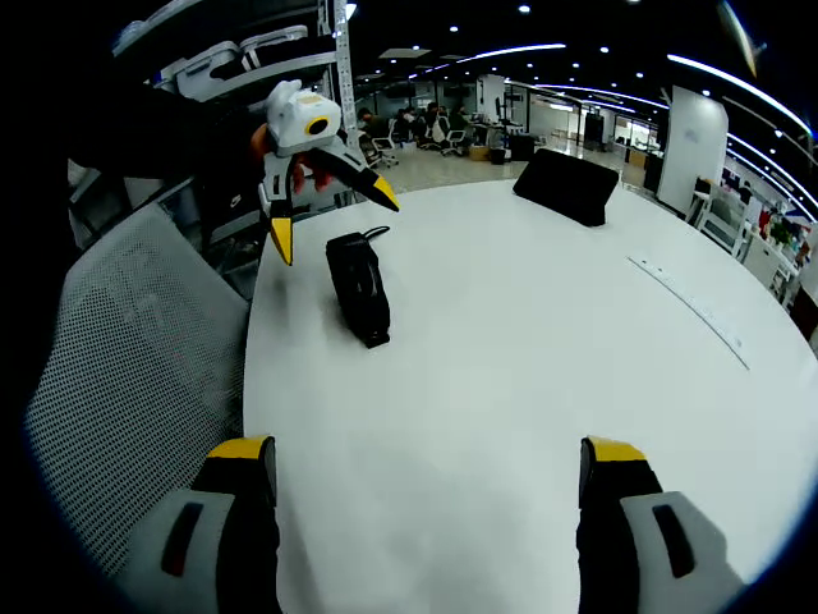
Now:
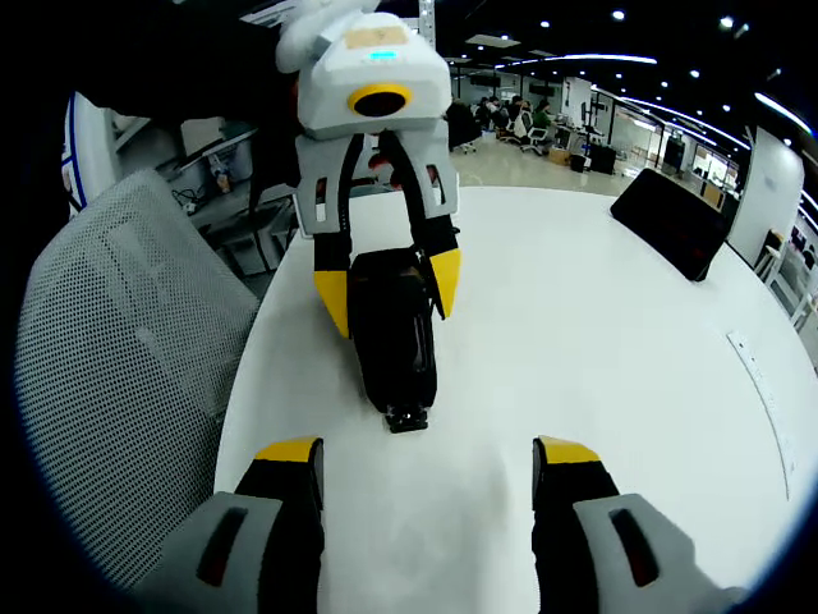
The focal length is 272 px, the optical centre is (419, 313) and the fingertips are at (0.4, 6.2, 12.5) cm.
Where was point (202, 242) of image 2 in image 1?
[200, 259]
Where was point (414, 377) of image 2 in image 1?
[373, 305]
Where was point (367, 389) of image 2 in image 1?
[345, 318]
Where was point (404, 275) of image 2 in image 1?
[355, 243]
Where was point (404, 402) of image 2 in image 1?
[371, 328]
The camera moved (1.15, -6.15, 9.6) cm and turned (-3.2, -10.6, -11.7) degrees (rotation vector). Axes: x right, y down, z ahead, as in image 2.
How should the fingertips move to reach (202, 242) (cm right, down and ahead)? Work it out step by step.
Same point in image 1: (200, 259)
Lens distortion: large, but it mostly cancels out here
Corrected for the turn = (200, 259) rotated by (3.2, 10.6, 11.7) degrees = (285, 216)
Parallax in x = 285 - 202 = 83 px
Pixels from centre = 285 - 419 = -134 px
Depth = (focal length * move right - pixels from centre * move ahead) / parallax = (272 * 1.15 - (-134) * 9.6) / 83 = (312.8 - (-1286.4)) / 83 = 1599.2 / 83 = 19.3 cm
Right of the camera: about -20.9 cm
Down from the camera: about -6.9 cm
From the fingertips = (right, down, depth) - fingertips = (-20.9, -6.9, 19.3) - (0.4, 6.2, 12.5) = (-21.3, -13.1, 6.8) cm
Between the fingers? no
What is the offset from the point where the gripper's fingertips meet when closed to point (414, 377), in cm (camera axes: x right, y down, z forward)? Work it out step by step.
Same point in image 1: (373, 305)
Lens distortion: small
Corrected for the turn = (373, 305) rotated by (3.2, 10.6, 11.7) degrees = (427, 286)
Parallax in y = 286 - 377 = -91 px
Pixels from centre = 286 - 313 = -27 px
Depth = (focal length * move down - pixels from centre * move ahead) / parallax = (272 * (-6.15) - (-27) * 9.6) / (-91) = (-1672.8 - (-259.2)) / (-91) = -1413.6 / (-91) = 15.5 cm
Right of the camera = (x - centre x) * depth / focal length = (414 - 419) * 15.5 / 272 = -0.3 cm
Down from the camera = (y - centre y) * depth / focal length = (377 - 313) * 15.5 / 272 = 3.6 cm
From the fingertips = (right, down, depth) - fingertips = (-0.3, 3.6, 15.5) - (0.4, 6.2, 12.5) = (-0.7, -2.6, 3.0) cm
Between the fingers? no
